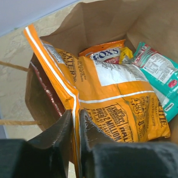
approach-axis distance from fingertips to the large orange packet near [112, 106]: 0.043 metres
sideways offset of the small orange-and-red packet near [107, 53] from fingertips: 0.072 metres to the right
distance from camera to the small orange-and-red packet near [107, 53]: 0.399 metres
